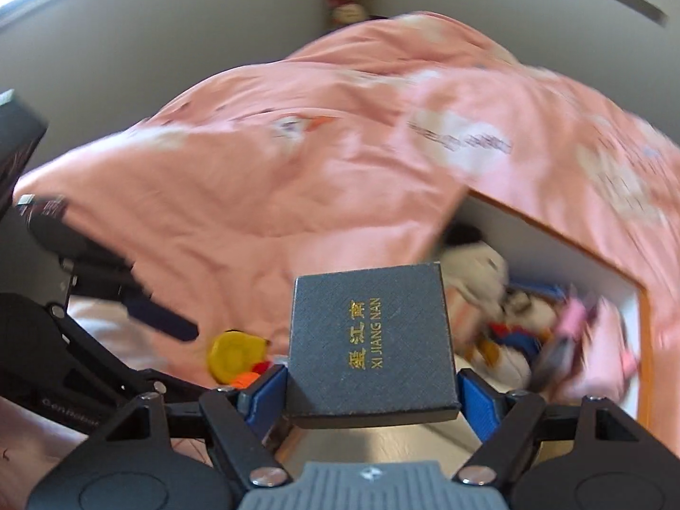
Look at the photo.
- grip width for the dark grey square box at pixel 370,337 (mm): 64
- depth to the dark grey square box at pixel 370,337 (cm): 14.0
